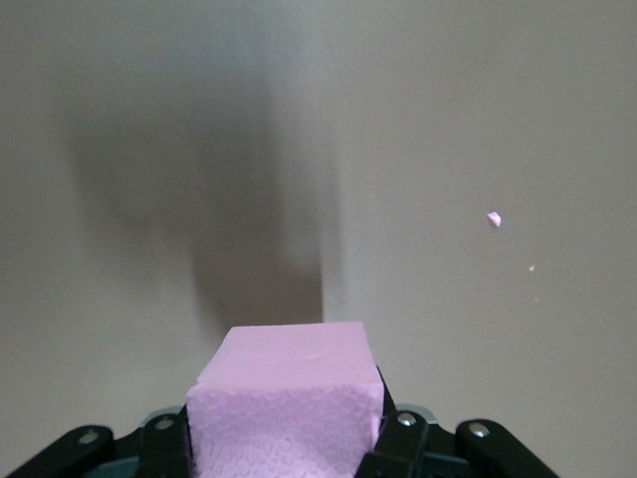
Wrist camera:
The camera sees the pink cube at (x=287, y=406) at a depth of 4.5 in.
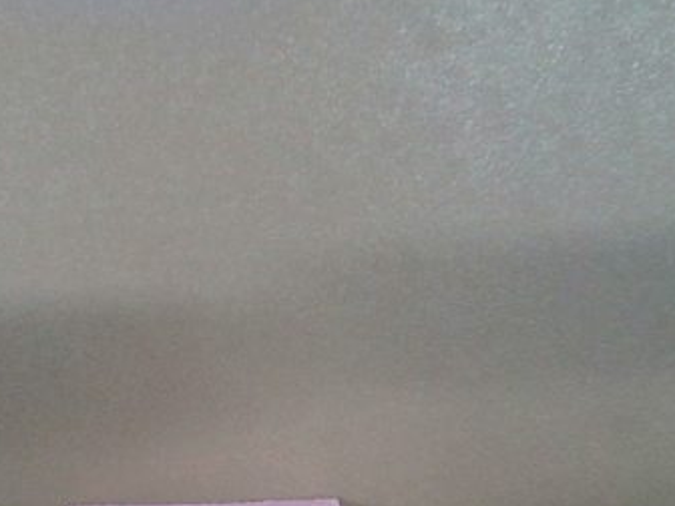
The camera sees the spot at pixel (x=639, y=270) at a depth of 6.9 in.
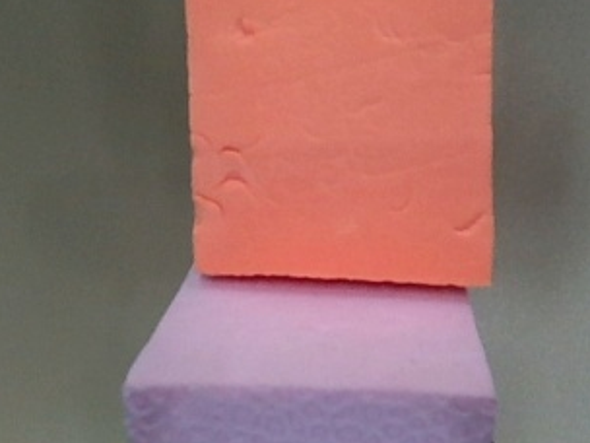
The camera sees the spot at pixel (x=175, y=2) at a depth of 8.6 in.
